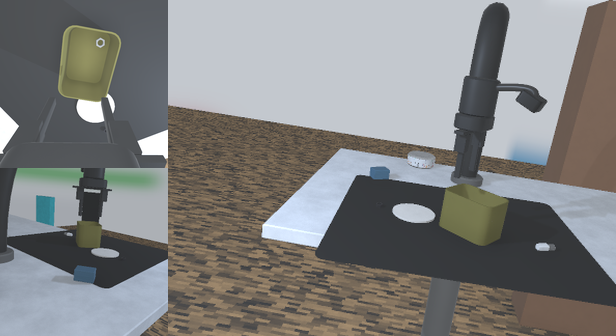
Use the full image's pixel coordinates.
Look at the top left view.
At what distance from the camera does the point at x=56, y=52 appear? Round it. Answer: The camera is 0.26 m from the point at x=56, y=52.
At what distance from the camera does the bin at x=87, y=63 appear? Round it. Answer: The camera is 0.27 m from the bin at x=87, y=63.
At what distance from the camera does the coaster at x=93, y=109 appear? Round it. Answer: The camera is 0.31 m from the coaster at x=93, y=109.
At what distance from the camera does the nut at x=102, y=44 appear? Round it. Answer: The camera is 0.24 m from the nut at x=102, y=44.
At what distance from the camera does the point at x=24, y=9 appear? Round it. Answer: The camera is 0.23 m from the point at x=24, y=9.
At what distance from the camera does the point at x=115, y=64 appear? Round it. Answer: The camera is 0.19 m from the point at x=115, y=64.
